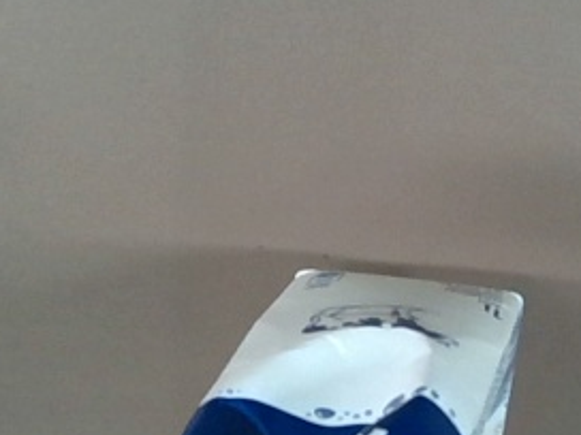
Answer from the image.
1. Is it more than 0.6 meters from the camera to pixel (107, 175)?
No
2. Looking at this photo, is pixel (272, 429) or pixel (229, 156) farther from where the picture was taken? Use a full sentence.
Seen from the camera, of pixel (272, 429) and pixel (229, 156) the further one is pixel (229, 156).
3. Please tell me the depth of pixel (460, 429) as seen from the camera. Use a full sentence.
From where the picture was taken, pixel (460, 429) is about 0.171 meters away.
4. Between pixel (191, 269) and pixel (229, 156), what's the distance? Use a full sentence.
From pixel (191, 269) to pixel (229, 156) it is 0.047 meters.
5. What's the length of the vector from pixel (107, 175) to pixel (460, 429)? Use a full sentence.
The estimated distance from pixel (460, 429) to pixel (107, 175) is 0.189 meters.
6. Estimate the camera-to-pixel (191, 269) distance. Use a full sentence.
The camera is separated from pixel (191, 269) by 0.324 meters.
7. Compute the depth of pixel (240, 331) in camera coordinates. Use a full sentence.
The distance between the lens and pixel (240, 331) is 0.329 meters.
